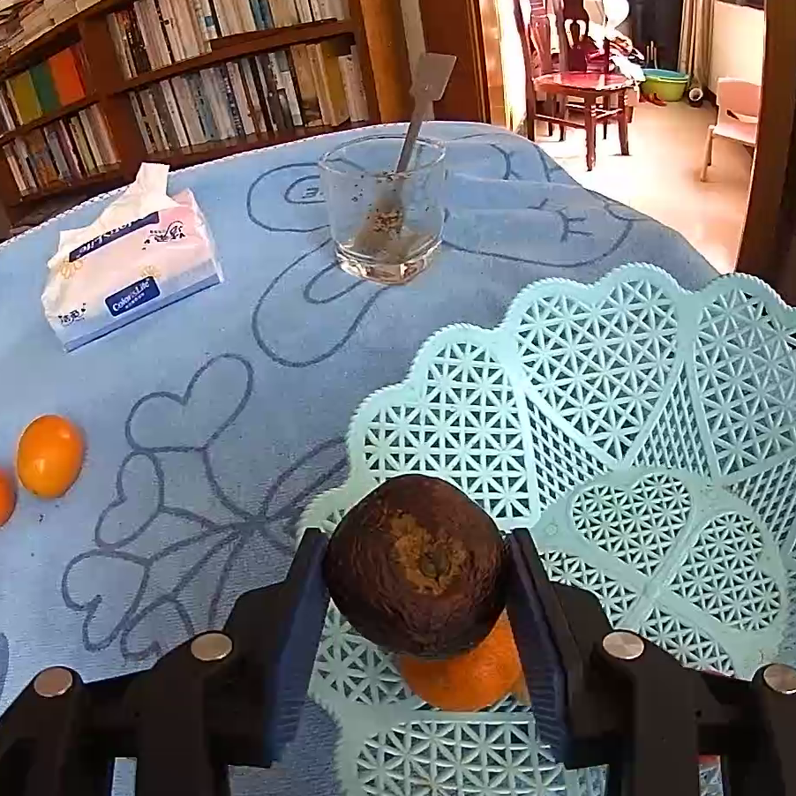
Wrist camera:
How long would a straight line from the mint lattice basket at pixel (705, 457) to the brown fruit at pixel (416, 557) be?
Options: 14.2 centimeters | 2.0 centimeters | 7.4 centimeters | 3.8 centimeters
14.2 centimeters
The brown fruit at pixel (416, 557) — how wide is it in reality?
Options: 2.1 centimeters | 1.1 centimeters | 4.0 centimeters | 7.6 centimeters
4.0 centimeters
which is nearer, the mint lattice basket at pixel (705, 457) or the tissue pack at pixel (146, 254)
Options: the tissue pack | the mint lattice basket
the mint lattice basket
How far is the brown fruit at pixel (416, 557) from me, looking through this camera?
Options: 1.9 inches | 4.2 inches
4.2 inches
